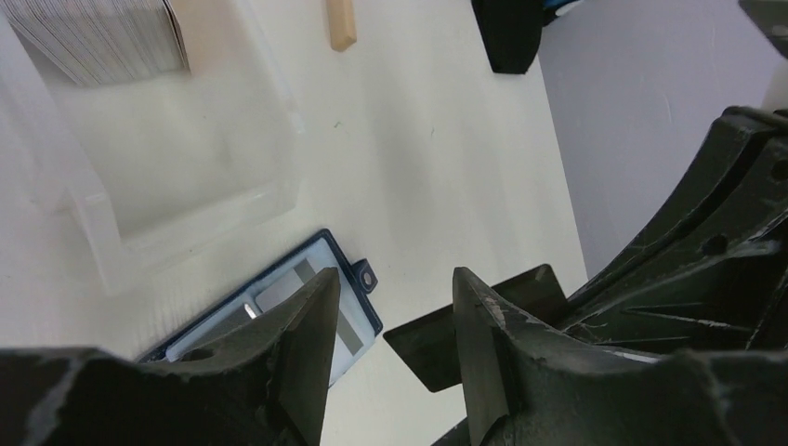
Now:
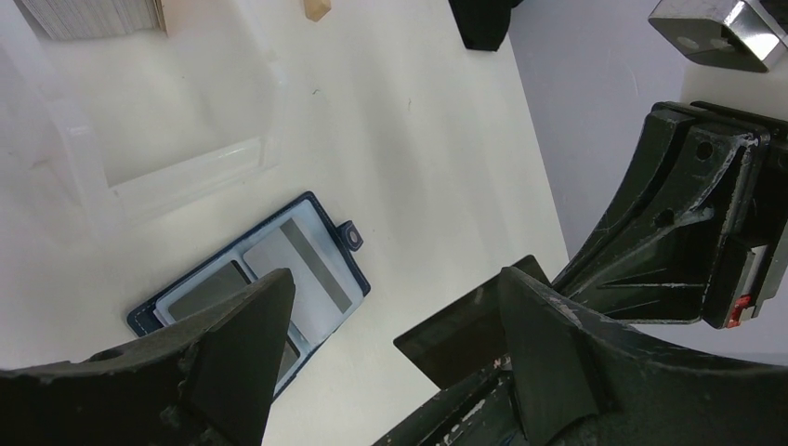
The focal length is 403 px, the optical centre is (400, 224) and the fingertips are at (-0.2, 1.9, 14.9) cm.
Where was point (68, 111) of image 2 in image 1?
[85, 182]
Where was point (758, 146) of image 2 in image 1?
out of view
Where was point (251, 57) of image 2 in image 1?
[271, 103]
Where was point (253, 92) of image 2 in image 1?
[272, 138]
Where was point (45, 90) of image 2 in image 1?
[62, 160]
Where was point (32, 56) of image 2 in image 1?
[50, 122]
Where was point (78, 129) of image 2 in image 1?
[94, 197]
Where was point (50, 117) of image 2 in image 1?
[66, 187]
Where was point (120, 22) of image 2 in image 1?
[145, 67]
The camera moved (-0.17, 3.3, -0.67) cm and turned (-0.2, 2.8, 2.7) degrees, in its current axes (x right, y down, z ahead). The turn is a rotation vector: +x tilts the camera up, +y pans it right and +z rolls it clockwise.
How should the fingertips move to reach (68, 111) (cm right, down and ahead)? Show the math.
Same point in image 1: (85, 182)
Lens distortion: small
Corrected for the turn = (85, 182) rotated by (0.2, -2.8, -2.7) degrees = (50, 195)
Shift in y = 195 - 111 = 84 px
Pixels from centre = 195 - 224 = -29 px
Depth = (focal length · move down - pixels from centre · move ahead) / shift = (403 · 3.3 - (-29) · (-0.67)) / 84 = (1329.9 - 19.43) / 84 = 1310.47 / 84 = 15.6 cm
Right of the camera ≈ -13.1 cm
Down from the camera ≈ -4.4 cm
Offset = (right, down, depth) - fingertips = (-13.1, -4.4, 15.6) - (-0.2, 1.9, 14.9) = (-12.9, -6.3, 0.7) cm
Between the fingers? no
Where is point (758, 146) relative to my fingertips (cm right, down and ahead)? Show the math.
Same point in image 1: out of view, so can't triangulate
Estimated depth ≈ 16.2 cm
Right of the camera ≈ 14.6 cm
Down from the camera ≈ -3.2 cm
Offset = (right, down, depth) - fingertips = (14.6, -3.2, 16.2) - (-0.2, 1.9, 14.9) = (14.8, -5.1, 1.3) cm
Between the fingers? no
